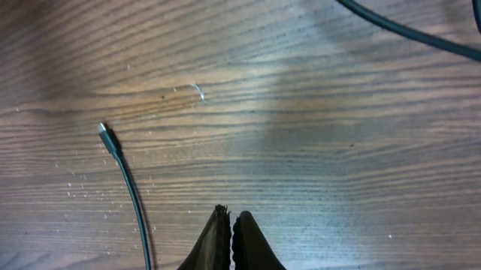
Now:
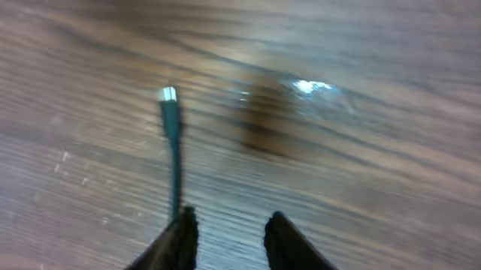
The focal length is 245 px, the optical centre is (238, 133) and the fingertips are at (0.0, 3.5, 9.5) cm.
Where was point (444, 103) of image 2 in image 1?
[253, 68]
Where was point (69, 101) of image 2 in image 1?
[58, 152]
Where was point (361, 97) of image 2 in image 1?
[203, 85]
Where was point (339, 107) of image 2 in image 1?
[196, 97]
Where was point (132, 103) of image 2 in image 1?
[89, 140]
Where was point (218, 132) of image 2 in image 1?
[139, 139]
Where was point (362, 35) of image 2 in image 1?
[188, 46]
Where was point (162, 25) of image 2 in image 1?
[84, 88]
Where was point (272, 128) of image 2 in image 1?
[166, 125]
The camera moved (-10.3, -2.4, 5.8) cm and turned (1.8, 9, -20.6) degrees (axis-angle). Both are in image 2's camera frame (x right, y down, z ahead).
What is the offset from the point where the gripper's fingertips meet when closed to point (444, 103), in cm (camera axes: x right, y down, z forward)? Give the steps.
Match in image 1: (253, 68)
Lens distortion: small
Corrected for the turn = (253, 68) rotated by (-1.8, -9, 20.6) degrees = (236, 79)
Disparity in x = 236 − 444 = -208 px
Pixels from centre = 236 − 238 = -2 px
Depth = (focal length × move right − pixels from centre × move ahead) / disparity = (245 × (-10.3) − (-2) × 5.8) / (-208) = (-2523.5 − (-11.6)) / (-208) = -2511.9 / (-208) = 12.1 cm
Right of the camera = (x − centre x) × depth / focal length = (444 − 238) × 12.1 / 245 = 10.2 cm
Down from the camera = (y − centre y) × depth / focal length = (103 − 133) × 12.1 / 245 = -1.5 cm
From the fingertips = (right, down, depth) − fingertips = (10.2, -1.5, 12.1) − (0.0, 3.5, 9.5) = (10.2, -5.0, 2.6) cm
Between the fingers? no
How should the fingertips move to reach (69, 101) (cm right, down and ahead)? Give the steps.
Match in image 1: (58, 152)
Lens distortion: small
Corrected for the turn = (58, 152) rotated by (-1.8, -9, 20.6) degrees = (-4, 81)
Disparity in x = -4 − 69 = -73 px
Pixels from centre = -4 − 238 = -242 px
Depth = (focal length × move right − pixels from centre × move ahead) / disparity = (245 × (-10.3) − (-242) × 5.8) / (-73) = (-2523.5 − (-1403.6)) / (-73) = -1119.9 / (-73) = 15.3 cm
Right of the camera = (x − centre x) × depth / focal length = (69 − 238) × 15.3 / 245 = -10.6 cm
Down from the camera = (y − centre y) × depth / focal length = (101 − 133) × 15.3 / 245 = -2.0 cm
From the fingertips = (right, down, depth) − fingertips = (-10.6, -2.0, 15.3) − (0.0, 3.5, 9.5) = (-10.6, -5.5, 5.8) cm
Between the fingers? no
